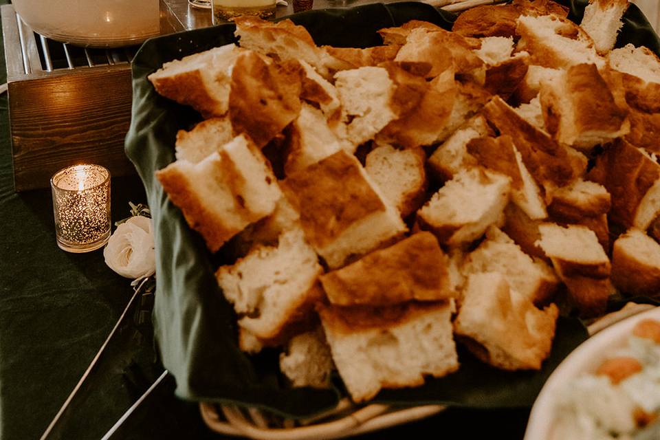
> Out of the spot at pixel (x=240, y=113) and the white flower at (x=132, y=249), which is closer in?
The spot at pixel (x=240, y=113)
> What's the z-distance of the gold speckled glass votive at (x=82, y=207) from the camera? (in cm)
~59.3 centimetres
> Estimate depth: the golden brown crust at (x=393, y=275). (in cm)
~42.7 centimetres
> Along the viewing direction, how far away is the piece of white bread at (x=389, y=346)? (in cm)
~43.0 centimetres
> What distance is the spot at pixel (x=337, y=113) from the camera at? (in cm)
~50.5 centimetres
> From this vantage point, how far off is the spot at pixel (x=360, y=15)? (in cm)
~62.5 centimetres
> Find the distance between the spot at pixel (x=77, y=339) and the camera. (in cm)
~53.0 centimetres
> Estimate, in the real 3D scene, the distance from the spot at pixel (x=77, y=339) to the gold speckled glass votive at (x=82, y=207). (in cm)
~11.0 centimetres
